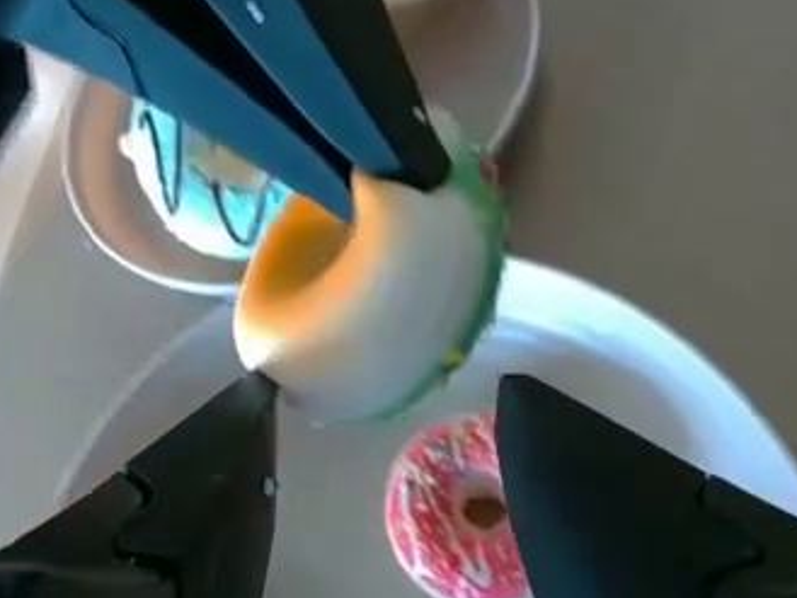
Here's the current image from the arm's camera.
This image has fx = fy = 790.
If the camera's near clipping plane were pushed steadily outward, which of the green-iced mini donut at (374, 296) or the pink mini donut at (459, 514) would get clipped first? the green-iced mini donut
Cutting a taut straight cable from the camera to each object, which object, the pink mini donut at (459, 514) or the green-iced mini donut at (374, 296), gets the longer cable? the pink mini donut
Using the usual image convention with the origin at the top-left corner, which has a greater row index: the green-iced mini donut at (374, 296) or the pink mini donut at (459, 514)? the pink mini donut
